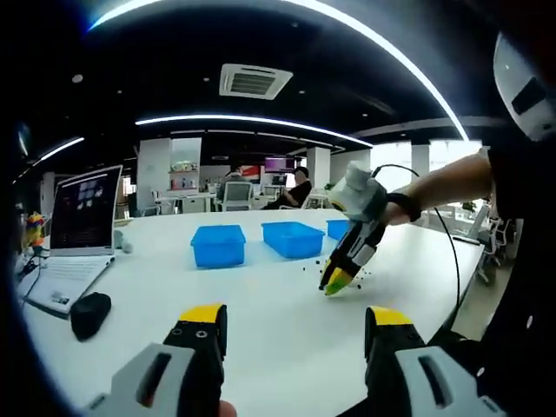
### please estimate depth for the surface at (252, 375)
[m] Leave out the unit.
0.13

### How far are the surface at (313, 322) and the surface at (292, 140) from each other (m)? Leave out the unit.
5.13

### the depth at the surface at (264, 113) (m)? Leave out the unit.
3.28

### For my depth test, please say which of the surface at (252, 254) and the surface at (292, 140) is the farther object.
surface at (292, 140)

### Am I right that the surface at (222, 100) is closer to the camera than the surface at (313, 322), or not?
no

### How far is it from the surface at (252, 375) over to the surface at (252, 254) (m)? Leave out the unit.
0.33

